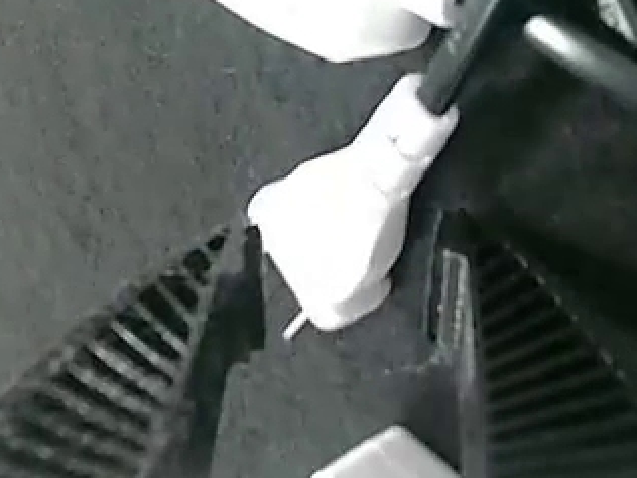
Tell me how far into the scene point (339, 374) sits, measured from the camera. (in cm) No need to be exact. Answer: 17 cm or so.
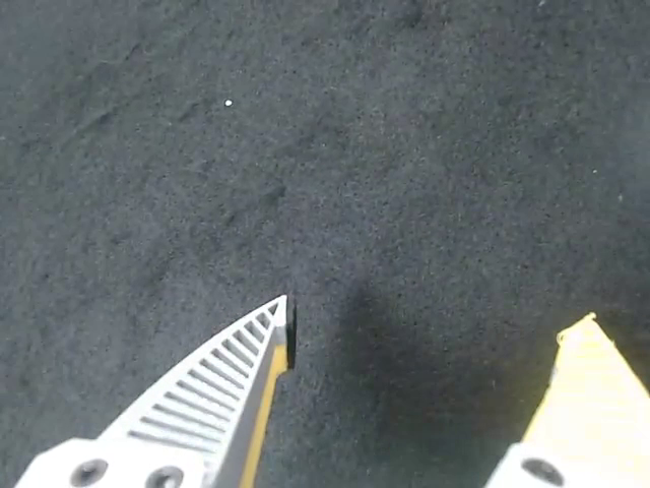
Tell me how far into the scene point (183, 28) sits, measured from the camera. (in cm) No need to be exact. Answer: 17 cm or so.
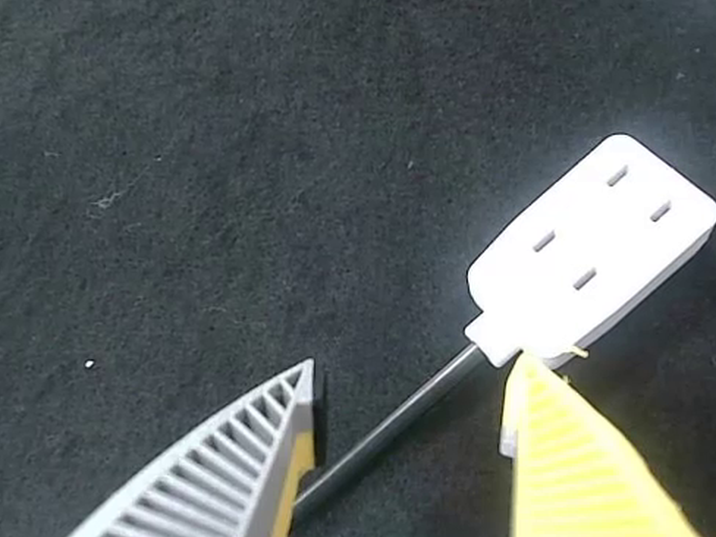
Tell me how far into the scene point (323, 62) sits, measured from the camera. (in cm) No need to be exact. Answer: 20 cm or so.
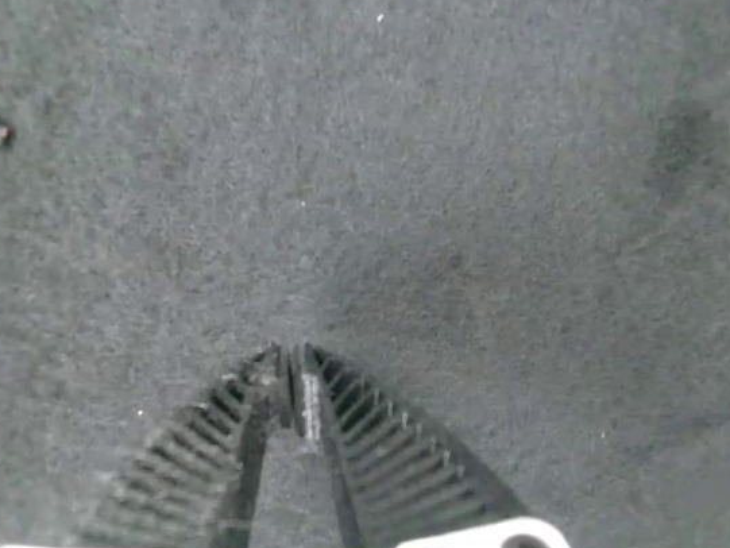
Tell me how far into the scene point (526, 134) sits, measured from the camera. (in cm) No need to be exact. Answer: 13 cm or so.
